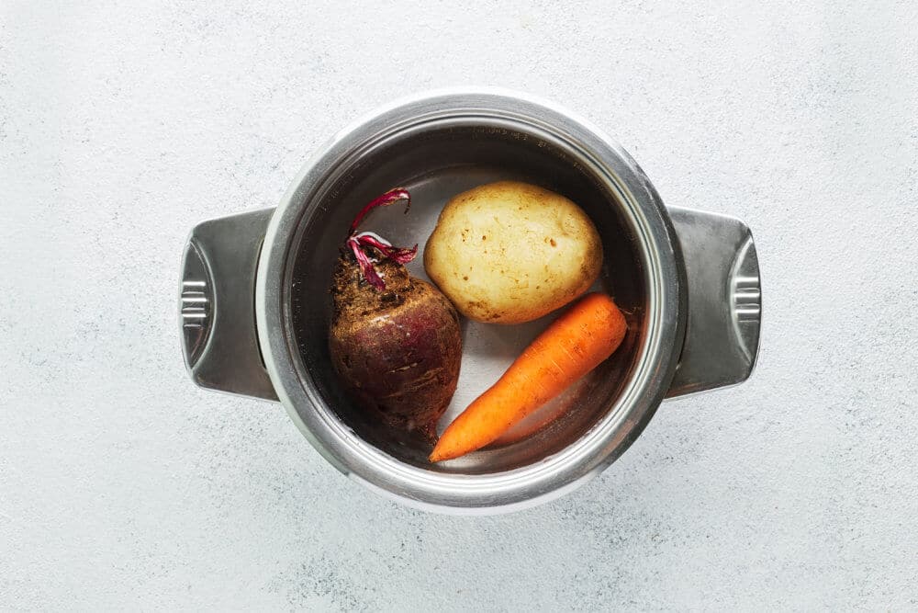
In this image, is the carrot at (538,374) narrower than 1 cm? (Y/N)
=> N
Looking at the picture, what's the actual width of the beet? [cm] A rough figure will do. Just the number.
=> 7
I'm wondering whether the potato at (512,253) is less wide than 4 cm. (Y/N)
=> N
From this photo, how wide is the pot rim? [cm] A rough figure will do. Just the number.
=> 23
How far does the carrot at (538,374) sit from the potato at (512,253)? [cm] A rough figure will do. Just the number.
=> 8
Depth reading at the carrot at (538,374)? [cm] A rough figure will do. Just the number.
=> 60
